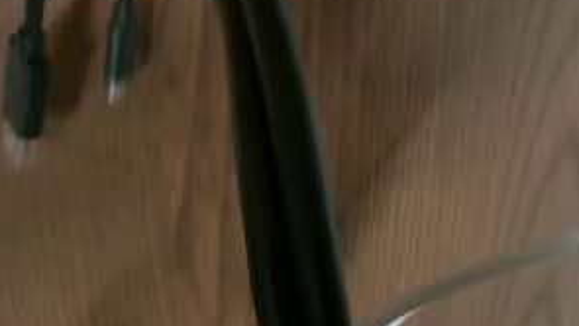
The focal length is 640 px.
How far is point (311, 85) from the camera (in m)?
0.273
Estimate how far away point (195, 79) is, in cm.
24.3
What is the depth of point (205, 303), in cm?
28.8
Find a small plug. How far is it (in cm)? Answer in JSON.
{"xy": [126, 20], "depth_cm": 22.1}
